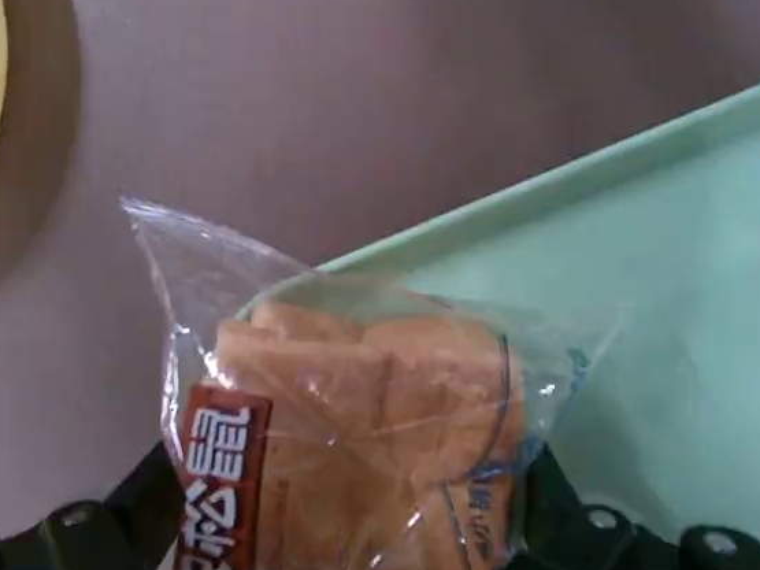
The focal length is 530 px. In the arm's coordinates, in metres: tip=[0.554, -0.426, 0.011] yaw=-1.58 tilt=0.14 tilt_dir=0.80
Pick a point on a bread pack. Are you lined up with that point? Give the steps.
Bread pack: pixel (358, 437)
Where the gripper would land: (359, 437)
Error right in the image ≈ 0.007 m
Error up in the image ≈ 0.014 m
Image right, in the arm's axes = (cos(yaw), sin(yaw)) = (cos(-1.58), sin(-1.58)) = (-0.009, -1.000)
Image up, in the arm's axes = (-sin(yaw), cos(yaw)) = (1.000, -0.009)
Move = error right * image right + error up * image up = 0.007 * (-0.009, -1.000) + 0.014 * (1.000, -0.009) = (0.014, -0.007) m
Goal = tip + move = (0.554, -0.426) + (0.014, -0.007) = (0.568, -0.433) m
Distance to move = sqrt(0.014^2 + (-0.007)^2) = 0.016 m
Lined up (within 0.02 m)? 0.016 < 0.02, so yes
